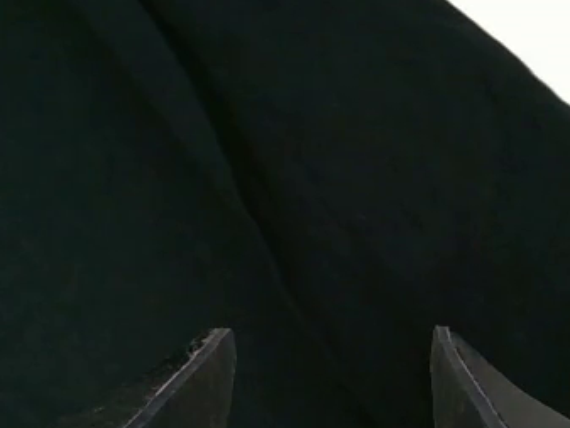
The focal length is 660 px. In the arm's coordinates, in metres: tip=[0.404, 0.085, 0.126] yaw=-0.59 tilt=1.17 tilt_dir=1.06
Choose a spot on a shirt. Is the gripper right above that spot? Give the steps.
Shirt: pixel (242, 163)
Going straight down, the gripper lands at: (389, 393)
Offset right in the picture ≈ -0.061 m
Offset up in the picture ≈ 0.097 m
Picture right, in the arm's axes = (cos(yaw), sin(yaw)) = (cos(-0.59), sin(-0.59)) = (0.831, -0.556)
Picture up, in the arm's axes = (-sin(yaw), cos(yaw)) = (0.556, 0.831)
Move = offset right × picture right + offset up × picture up = -0.061 × (0.831, -0.556) + 0.097 × (0.556, 0.831) = (0.003, 0.115) m
Target = tip + move = (0.404, 0.085) + (0.003, 0.115) = (0.407, 0.200) m
Length of the move = √(0.003² + 0.115²) = 0.115 m
Lined up (within 0.02 m)? 0.115 ≥ 0.02, so no
